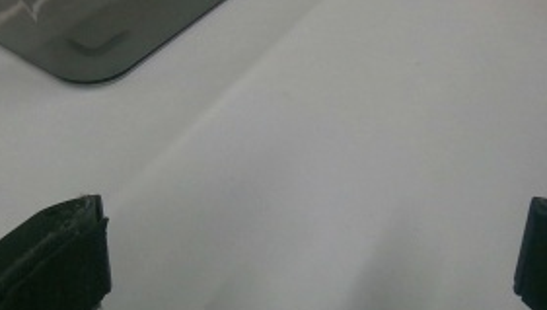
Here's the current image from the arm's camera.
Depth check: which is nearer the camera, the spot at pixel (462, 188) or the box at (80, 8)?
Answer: That's the spot at pixel (462, 188).
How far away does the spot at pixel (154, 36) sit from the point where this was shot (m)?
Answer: It's roughly 0.21m from the lens.
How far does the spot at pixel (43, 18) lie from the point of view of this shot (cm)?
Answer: The depth is 21cm.
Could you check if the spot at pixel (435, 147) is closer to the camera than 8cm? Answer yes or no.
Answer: No.
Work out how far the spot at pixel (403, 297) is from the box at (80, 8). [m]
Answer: Close to 0.20m.
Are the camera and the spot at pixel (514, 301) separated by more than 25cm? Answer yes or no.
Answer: No.
